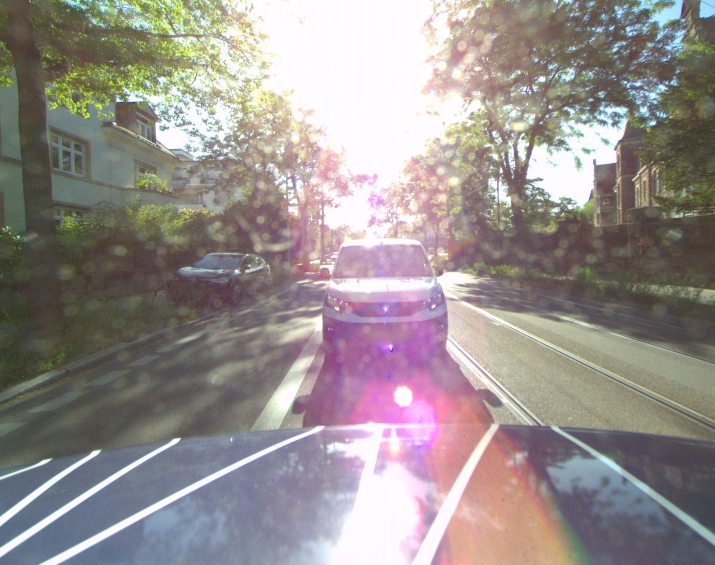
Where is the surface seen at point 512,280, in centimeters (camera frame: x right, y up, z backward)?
(717, 9, -1510)

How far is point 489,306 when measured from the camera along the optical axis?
9.66 m

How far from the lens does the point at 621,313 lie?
8.12 m

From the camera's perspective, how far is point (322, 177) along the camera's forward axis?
36.3 metres

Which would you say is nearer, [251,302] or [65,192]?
[251,302]

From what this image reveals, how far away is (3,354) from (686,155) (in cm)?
2184

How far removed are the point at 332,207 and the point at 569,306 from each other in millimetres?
35105

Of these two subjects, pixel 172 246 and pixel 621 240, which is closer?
pixel 621 240

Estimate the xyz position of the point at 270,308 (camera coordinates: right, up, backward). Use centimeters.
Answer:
(-265, -77, -1089)

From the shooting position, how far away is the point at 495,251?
26163mm

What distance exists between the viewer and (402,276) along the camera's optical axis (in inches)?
249

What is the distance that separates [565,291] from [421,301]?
918 centimetres

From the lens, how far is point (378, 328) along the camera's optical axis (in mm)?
4262

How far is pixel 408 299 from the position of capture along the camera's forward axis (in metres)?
4.58

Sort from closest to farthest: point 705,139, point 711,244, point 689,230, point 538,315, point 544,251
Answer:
1. point 538,315
2. point 711,244
3. point 689,230
4. point 705,139
5. point 544,251

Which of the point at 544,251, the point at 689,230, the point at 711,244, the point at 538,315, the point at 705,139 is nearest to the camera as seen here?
the point at 538,315

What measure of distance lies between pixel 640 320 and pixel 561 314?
1.63 m

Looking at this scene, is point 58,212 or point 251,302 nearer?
point 251,302

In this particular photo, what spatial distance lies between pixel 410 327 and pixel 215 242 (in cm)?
2162

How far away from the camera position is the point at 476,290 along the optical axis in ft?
45.1

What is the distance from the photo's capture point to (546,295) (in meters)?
11.5

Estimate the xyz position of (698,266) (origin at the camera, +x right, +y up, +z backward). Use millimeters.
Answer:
(10601, 489, -9792)

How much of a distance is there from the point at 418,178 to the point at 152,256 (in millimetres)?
21636
